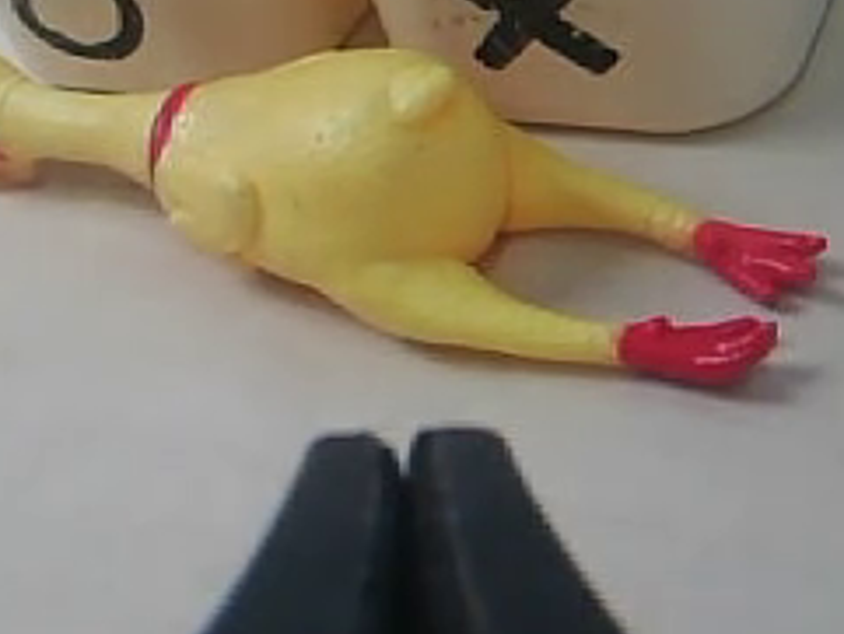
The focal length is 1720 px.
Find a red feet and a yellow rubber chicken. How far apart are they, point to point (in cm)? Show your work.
Red feet: at (716, 352), depth ≈ 49.7 cm
Yellow rubber chicken: at (358, 176), depth ≈ 54.1 cm
Difference across the image ≈ 11.5 cm
Depth difference = 54.1 - 49.7 = 4.4 cm
Distance = √(difference across the image² + depth difference²) = √(11.5² + 4.4²) = 12.3 cm
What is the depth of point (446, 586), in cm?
9.4
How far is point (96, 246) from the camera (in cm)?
63.7
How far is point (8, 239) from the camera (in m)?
0.655
